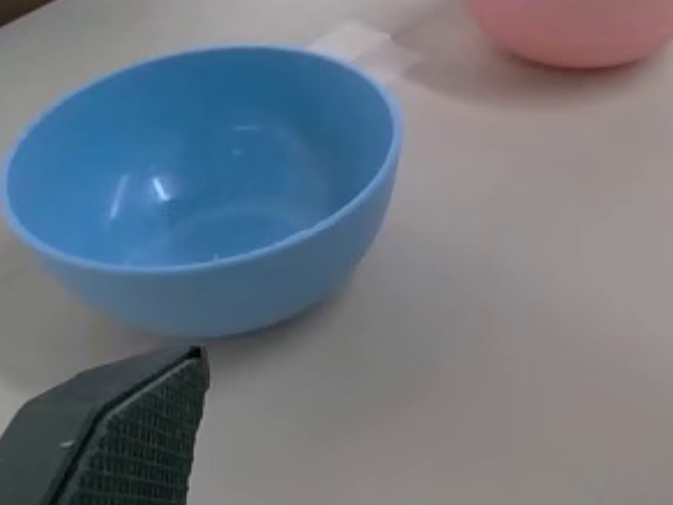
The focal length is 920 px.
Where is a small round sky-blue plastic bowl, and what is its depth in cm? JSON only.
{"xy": [201, 185], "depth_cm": 34.5}
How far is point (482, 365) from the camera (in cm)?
28.6
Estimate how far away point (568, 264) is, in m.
0.320
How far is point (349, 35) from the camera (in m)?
0.458
